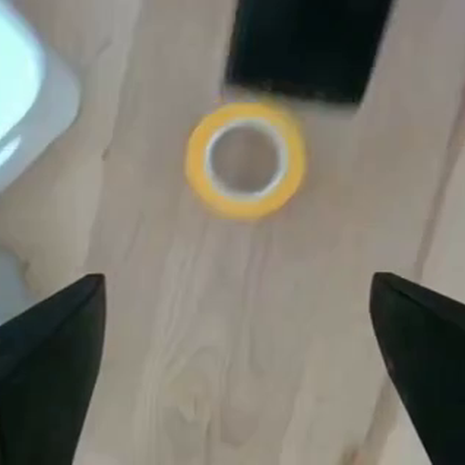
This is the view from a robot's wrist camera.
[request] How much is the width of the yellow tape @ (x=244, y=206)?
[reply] 2.4 in
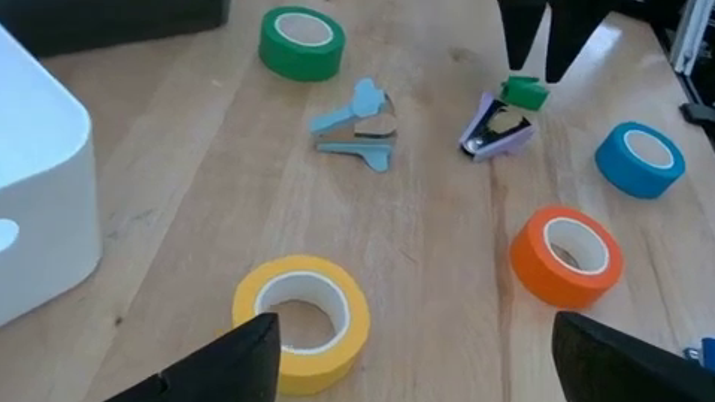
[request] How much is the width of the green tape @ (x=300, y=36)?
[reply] 2.4 in
